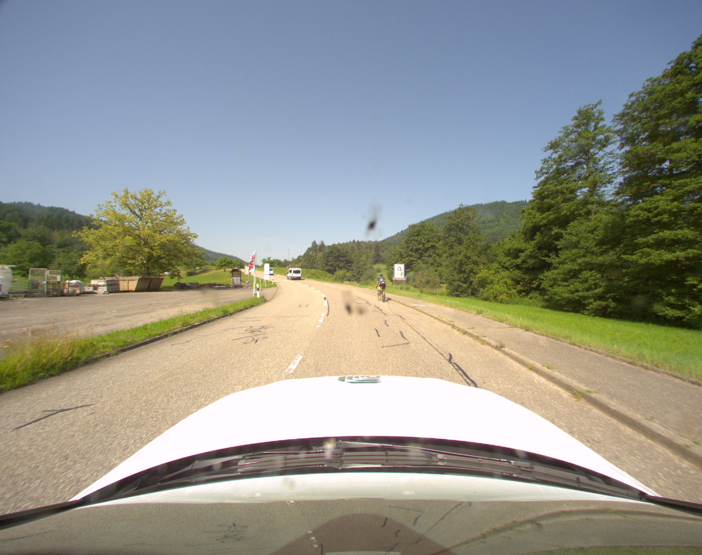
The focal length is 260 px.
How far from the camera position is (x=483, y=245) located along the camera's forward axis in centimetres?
4535

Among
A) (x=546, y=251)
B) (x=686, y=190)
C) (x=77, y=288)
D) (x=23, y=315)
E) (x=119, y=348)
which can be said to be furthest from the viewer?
(x=546, y=251)

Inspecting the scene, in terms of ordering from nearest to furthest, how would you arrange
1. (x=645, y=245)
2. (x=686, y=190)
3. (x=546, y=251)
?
(x=686, y=190)
(x=645, y=245)
(x=546, y=251)

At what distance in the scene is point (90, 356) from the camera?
522 cm

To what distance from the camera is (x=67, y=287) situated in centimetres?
1976

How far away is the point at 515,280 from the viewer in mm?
36171

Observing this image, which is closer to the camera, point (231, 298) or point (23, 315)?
point (23, 315)

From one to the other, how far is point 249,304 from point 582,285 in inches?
1083

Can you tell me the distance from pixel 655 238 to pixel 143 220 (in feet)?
136

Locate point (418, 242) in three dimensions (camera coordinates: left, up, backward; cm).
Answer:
(-1749, 920, -7362)

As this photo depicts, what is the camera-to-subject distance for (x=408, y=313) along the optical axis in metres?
10.9

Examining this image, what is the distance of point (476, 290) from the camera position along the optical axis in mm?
46659

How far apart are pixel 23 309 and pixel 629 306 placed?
40.3 metres

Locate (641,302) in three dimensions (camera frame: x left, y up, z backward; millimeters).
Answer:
(-22397, -2068, -20586)

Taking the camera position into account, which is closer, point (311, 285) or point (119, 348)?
point (119, 348)

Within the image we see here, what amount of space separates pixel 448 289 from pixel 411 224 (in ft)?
107

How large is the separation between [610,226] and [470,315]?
23.5 m

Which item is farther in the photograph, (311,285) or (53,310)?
(311,285)

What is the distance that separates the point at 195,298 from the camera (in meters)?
19.7

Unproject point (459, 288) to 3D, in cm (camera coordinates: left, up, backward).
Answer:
(-1836, -214, -4676)

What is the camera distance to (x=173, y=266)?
102 ft

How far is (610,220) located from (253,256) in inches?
1637

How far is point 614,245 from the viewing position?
23.8 metres
